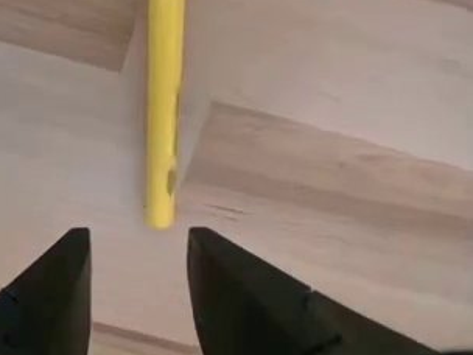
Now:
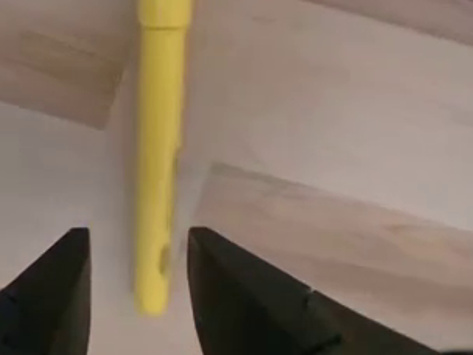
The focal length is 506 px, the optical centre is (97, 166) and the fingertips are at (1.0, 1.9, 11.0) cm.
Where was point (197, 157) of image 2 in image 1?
[198, 96]
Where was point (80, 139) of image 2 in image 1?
[101, 81]
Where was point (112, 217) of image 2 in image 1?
[127, 145]
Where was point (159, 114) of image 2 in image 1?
[164, 58]
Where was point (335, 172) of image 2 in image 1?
[321, 110]
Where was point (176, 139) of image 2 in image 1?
[178, 82]
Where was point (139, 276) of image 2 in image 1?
[149, 196]
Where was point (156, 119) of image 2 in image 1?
[161, 62]
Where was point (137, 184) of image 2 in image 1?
[148, 119]
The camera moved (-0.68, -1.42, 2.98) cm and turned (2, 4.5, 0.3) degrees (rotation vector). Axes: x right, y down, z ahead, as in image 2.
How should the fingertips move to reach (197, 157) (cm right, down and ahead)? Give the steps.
Same point in image 1: (198, 96)
Lens distortion: small
With the camera's turn undone = (198, 96) rotated by (-2, -4.5, -0.3) degrees = (157, 114)
Shift in y = 114 - 157 = -43 px
Pixels from centre = 114 - 166 = -52 px
Depth = (focal length · move down - pixels from centre · move ahead) / shift = (506 · (-1.42) - (-52) · 2.98) / (-43) = (-718.52 - (-154.96)) / (-43) = -563.56 / (-43) = 13.1 cm
Right of the camera = (x - centre x) · depth / focal length = (197 - 97) · 13.1 / 506 = 2.6 cm
Down from the camera = (y - centre y) · depth / focal length = (157 - 166) · 13.1 / 506 = -0.2 cm
Offset = (right, down, depth) - fingertips = (2.6, -0.2, 13.1) - (1.0, 1.9, 11.0) = (1.6, -2.1, 2.1) cm
Between the fingers? no
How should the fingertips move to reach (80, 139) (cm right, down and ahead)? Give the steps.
Same point in image 1: (101, 81)
Lens distortion: small
With the camera's turn undone = (101, 81) rotated by (-2, -4.5, -0.3) degrees = (61, 99)
Shift in y = 99 - 139 = -40 px
Pixels from centre = 99 - 166 = -67 px
Depth = (focal length · move down - pixels from centre · move ahead) / shift = (506 · (-1.42) - (-67) · 2.98) / (-40) = (-718.52 - (-199.66)) / (-40) = -518.86 / (-40) = 13.0 cm
Right of the camera = (x - centre x) · depth / focal length = (80 - 97) · 13.0 / 506 = -0.4 cm
Down from the camera = (y - centre y) · depth / focal length = (139 - 166) · 13.0 / 506 = -0.7 cm
Offset = (right, down, depth) - fingertips = (-0.4, -0.7, 13.0) - (1.0, 1.9, 11.0) = (-1.4, -2.6, 2.0) cm
Between the fingers? no
